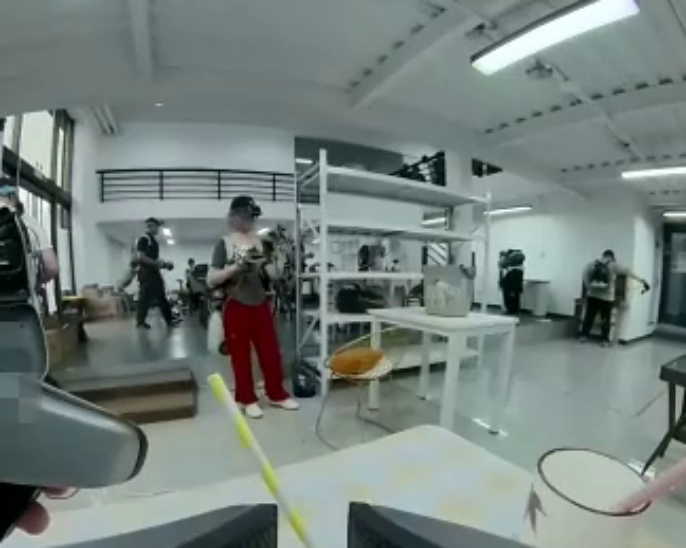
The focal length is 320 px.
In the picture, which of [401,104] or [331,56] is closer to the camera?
[331,56]

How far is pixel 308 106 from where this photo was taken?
3.136m

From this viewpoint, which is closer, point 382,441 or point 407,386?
point 382,441

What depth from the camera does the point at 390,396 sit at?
2485mm

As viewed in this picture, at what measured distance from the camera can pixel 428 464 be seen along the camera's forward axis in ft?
1.045

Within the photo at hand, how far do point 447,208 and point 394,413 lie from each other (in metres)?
2.684

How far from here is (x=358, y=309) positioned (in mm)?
2879

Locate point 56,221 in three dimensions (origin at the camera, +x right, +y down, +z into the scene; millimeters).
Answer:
(-5478, -1344, 4989)

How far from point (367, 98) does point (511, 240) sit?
4.427 metres

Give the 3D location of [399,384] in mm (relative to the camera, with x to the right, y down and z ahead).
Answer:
(525, 983, 2770)

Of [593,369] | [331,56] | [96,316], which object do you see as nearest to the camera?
[331,56]

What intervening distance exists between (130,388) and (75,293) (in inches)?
214.74

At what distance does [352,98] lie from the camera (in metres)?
3.224

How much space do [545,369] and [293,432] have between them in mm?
2910

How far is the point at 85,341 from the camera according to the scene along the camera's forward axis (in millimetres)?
3380

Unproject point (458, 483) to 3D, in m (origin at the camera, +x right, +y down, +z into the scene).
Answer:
(0.128, 0.214, 0.281)

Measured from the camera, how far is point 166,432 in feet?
5.884

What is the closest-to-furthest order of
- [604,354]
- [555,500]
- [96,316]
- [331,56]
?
[555,500]
[331,56]
[604,354]
[96,316]

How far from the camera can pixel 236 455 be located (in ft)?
5.101

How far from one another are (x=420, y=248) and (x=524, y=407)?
423.5cm

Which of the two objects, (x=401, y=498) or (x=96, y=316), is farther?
(x=96, y=316)

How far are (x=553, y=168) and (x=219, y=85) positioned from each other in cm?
489.4

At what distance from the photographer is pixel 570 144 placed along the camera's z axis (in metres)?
3.915
